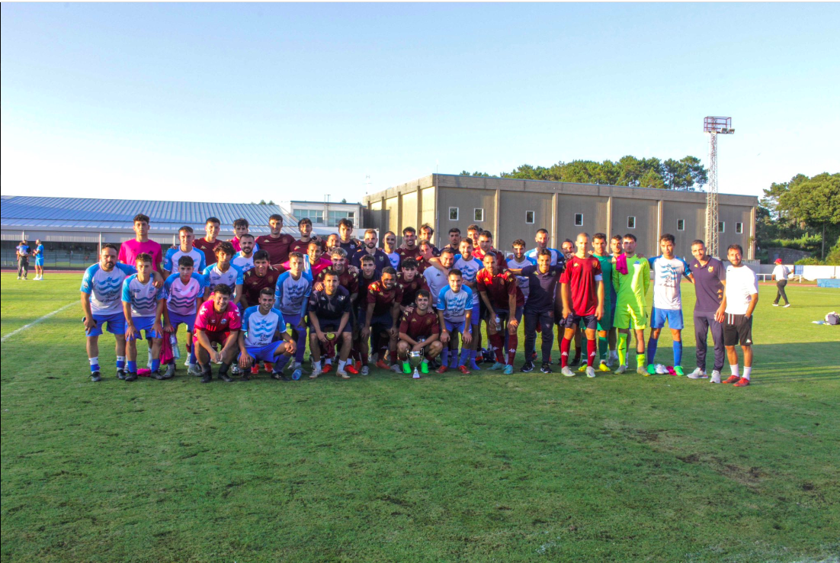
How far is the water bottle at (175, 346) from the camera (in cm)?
807.8
